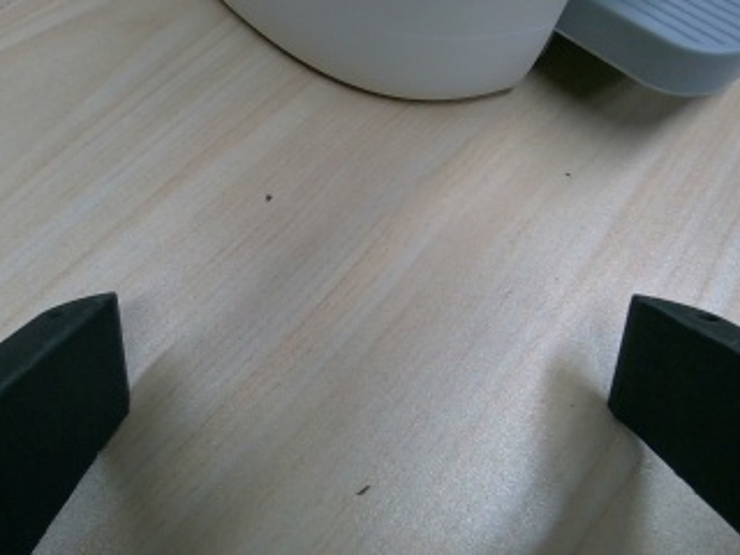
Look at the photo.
Let me know the depth of the point at (583, 40). -> 117 millimetres.
The point at (459, 243) and the point at (597, 447): distance? -> 48 millimetres.
Length of the straight line joining the point at (308, 130) and the point at (496, 350)? -> 70 millimetres.
Depth to the point at (699, 202), please. -> 125 millimetres.
